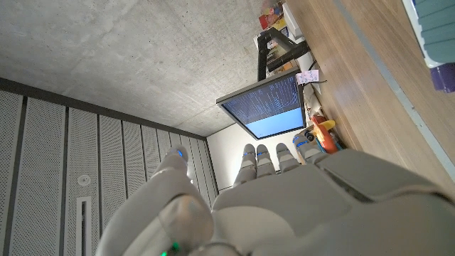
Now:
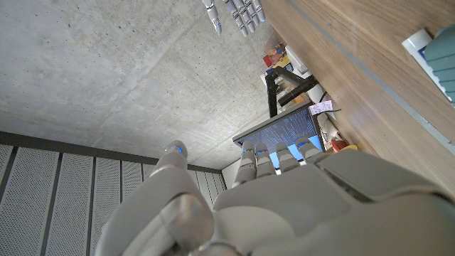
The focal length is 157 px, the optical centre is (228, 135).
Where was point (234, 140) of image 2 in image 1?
[219, 102]
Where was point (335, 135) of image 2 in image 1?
[317, 110]
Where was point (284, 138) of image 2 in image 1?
[269, 107]
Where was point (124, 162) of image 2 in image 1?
[101, 116]
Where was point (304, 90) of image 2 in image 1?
[294, 57]
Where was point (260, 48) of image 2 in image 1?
[257, 5]
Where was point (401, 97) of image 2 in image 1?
[382, 59]
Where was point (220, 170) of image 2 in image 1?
[204, 137]
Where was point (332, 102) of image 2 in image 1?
[319, 71]
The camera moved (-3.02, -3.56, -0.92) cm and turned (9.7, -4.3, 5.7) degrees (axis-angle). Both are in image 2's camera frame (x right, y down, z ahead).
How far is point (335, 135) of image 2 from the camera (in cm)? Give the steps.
Match in image 1: (317, 110)
Lens distortion: small
Corrected for the turn = (317, 110) rotated by (-9.7, 4.3, -5.7) degrees = (330, 127)
Disparity in y = 127 - 135 = -8 px, too small to triangulate
Estimated depth ≈ 93.2 cm
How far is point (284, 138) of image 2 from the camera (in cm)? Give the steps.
Match in image 1: (269, 107)
Lens distortion: small
Corrected for the turn = (269, 107) rotated by (-9.7, 4.3, -5.7) degrees = (279, 129)
Disparity in y = 129 - 138 = -9 px, too small to triangulate
Estimated depth ≈ 80.6 cm
